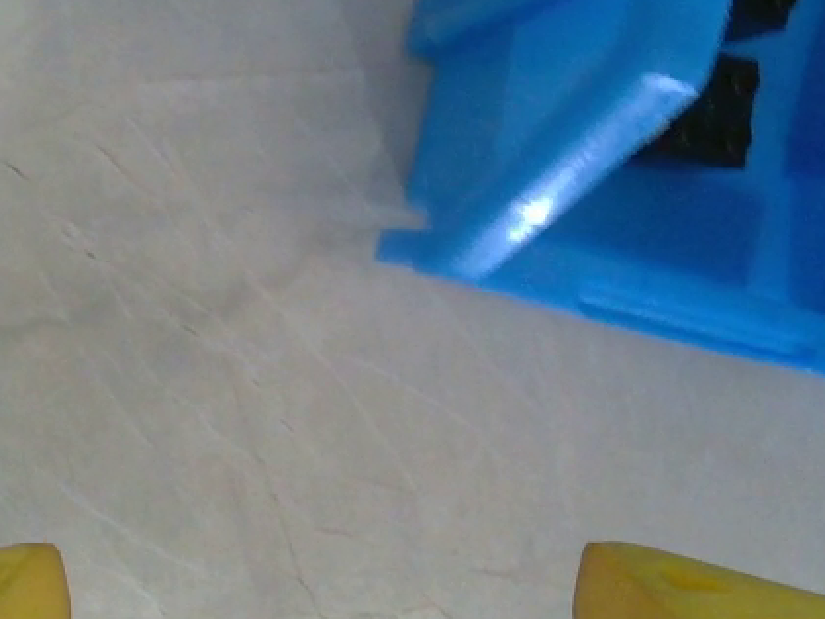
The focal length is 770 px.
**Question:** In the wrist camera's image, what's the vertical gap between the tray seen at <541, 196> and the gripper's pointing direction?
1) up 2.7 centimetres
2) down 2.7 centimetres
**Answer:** 1)

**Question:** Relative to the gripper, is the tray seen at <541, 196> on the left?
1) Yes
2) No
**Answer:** 2)

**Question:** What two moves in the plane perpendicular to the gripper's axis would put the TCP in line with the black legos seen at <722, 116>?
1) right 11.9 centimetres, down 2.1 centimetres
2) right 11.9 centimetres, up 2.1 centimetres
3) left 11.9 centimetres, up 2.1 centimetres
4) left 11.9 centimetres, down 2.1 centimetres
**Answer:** 2)

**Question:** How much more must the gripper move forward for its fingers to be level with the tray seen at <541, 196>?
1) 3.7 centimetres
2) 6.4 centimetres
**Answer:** 2)

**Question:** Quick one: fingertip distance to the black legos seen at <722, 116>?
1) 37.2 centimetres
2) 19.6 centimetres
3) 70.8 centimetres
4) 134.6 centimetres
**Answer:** 2)

